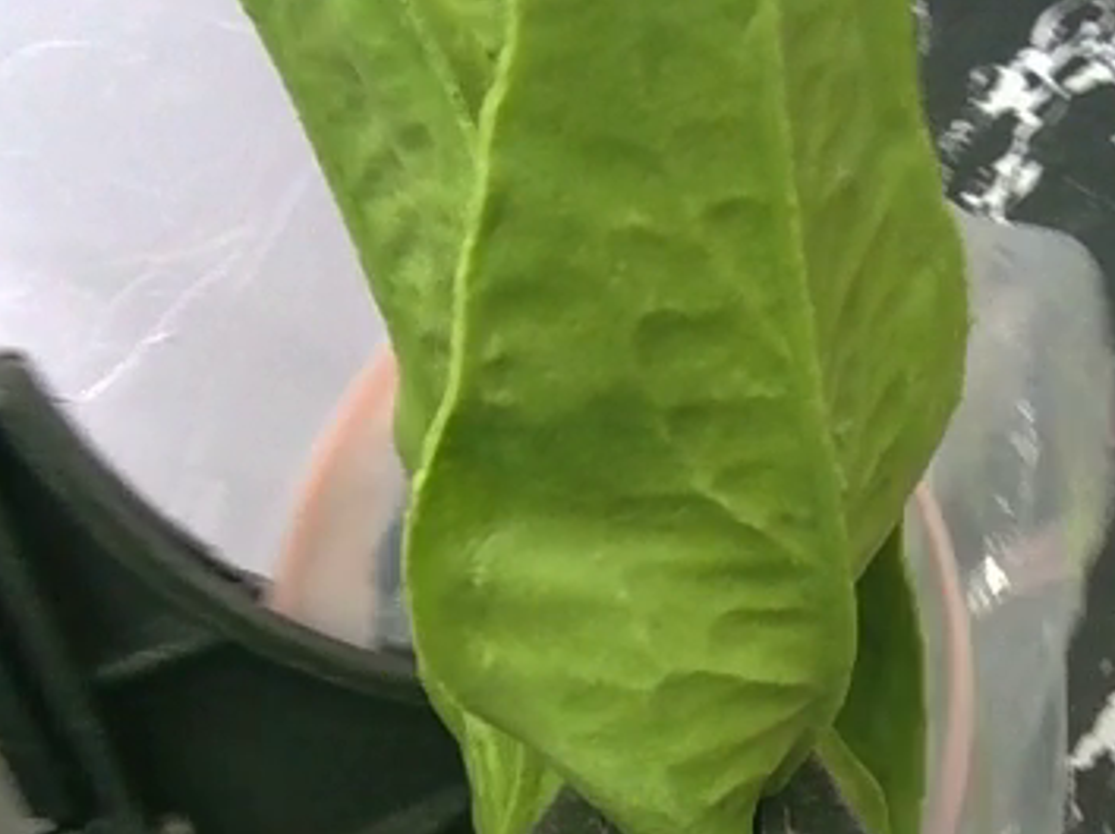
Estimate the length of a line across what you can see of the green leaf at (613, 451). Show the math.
True size ≈ 2.7 cm
Endpoints: (418, 471), (825, 430)
Size in pixels = √((825 − 418)² + (471 − 430)²) = 409 px
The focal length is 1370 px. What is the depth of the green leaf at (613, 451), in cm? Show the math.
Distance = focal length × true size ÷ size in pixels = 1370 × 2.7 ÷ 409 = 9.0 cm
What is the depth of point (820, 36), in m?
0.084
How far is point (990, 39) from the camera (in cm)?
60.1
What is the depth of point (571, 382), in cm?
8.8
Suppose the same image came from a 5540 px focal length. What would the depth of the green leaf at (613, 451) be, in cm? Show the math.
Distance = focal length × true size ÷ size in pixels = 5540 × 2.7 ÷ 409 = 36.6 cm
